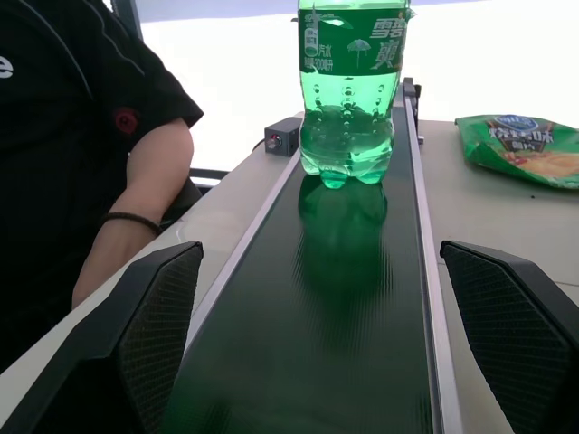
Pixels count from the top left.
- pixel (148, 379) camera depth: 6.5 centimetres
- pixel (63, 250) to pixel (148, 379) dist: 47.6 centimetres
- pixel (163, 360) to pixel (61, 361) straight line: 2.0 centimetres
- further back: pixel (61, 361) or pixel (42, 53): pixel (42, 53)
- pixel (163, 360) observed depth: 7.2 centimetres
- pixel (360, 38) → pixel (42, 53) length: 48.4 centimetres
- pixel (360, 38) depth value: 19.5 centimetres
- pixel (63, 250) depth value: 45.9 centimetres
